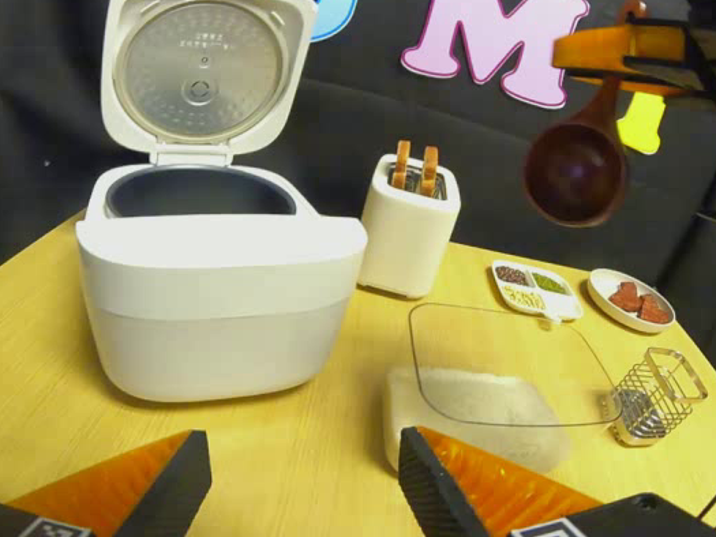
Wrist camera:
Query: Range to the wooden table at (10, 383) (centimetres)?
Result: 29.8
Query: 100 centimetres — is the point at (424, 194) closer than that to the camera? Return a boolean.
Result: True
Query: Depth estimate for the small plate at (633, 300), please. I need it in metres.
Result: 0.720
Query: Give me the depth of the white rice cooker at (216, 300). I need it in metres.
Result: 0.283
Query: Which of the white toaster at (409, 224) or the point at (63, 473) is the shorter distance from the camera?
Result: point at (63, 473)
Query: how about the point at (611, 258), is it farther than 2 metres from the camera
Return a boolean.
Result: False
